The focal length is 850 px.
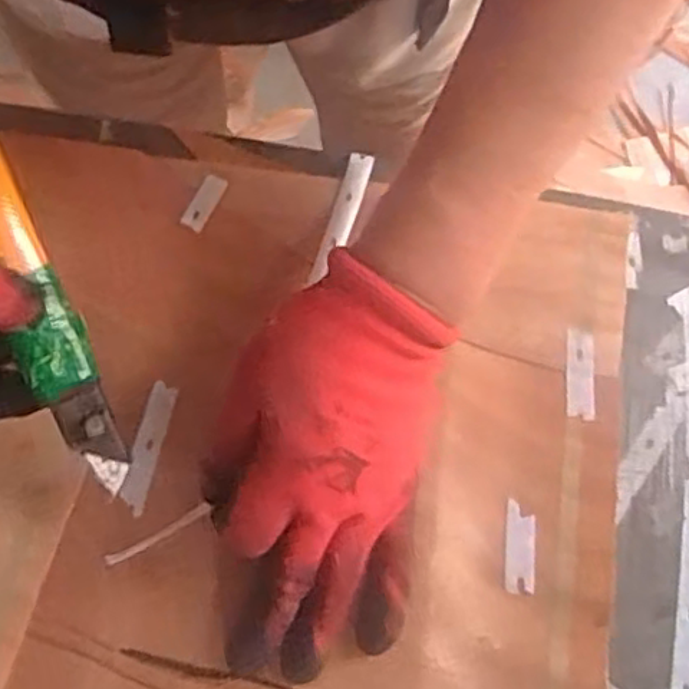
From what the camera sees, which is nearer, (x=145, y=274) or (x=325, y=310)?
(x=325, y=310)

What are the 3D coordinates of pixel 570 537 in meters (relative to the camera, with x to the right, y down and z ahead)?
(0.105, 0.090, 0.402)

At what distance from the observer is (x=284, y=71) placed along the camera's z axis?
4.508 feet

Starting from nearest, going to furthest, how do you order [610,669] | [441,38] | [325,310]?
[325,310] → [610,669] → [441,38]

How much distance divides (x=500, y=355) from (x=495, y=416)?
33 millimetres

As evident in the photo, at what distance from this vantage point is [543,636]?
0.39 metres

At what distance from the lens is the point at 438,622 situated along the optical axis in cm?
39.2

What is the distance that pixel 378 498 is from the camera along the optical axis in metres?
0.36

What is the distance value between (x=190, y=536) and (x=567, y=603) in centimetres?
17.6

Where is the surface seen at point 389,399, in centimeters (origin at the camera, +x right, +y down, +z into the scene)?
(1.9, 2.3, 35.7)

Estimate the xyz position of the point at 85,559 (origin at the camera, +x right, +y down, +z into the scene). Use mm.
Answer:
(-122, 101, 402)

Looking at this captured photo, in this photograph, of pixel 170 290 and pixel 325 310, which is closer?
pixel 325 310

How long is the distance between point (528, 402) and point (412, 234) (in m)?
0.12

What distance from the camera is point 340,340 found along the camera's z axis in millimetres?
348

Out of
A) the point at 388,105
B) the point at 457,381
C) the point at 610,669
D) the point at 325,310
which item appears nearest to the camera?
the point at 325,310

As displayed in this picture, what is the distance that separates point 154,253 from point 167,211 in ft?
0.09

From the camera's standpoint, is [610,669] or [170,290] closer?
[610,669]

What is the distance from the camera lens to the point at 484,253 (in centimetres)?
35.9

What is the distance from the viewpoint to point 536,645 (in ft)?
1.27

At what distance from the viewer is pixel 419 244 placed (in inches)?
13.69

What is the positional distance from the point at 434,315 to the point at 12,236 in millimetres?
182

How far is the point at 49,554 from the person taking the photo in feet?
1.32

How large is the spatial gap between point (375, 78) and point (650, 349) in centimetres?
28.6
